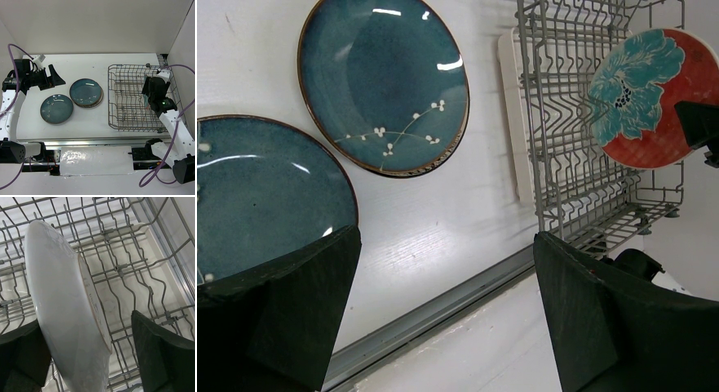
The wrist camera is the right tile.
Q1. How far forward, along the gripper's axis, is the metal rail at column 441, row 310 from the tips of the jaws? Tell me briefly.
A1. Looks like 0.099 m.

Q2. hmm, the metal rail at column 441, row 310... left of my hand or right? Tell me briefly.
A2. I'm going with left.

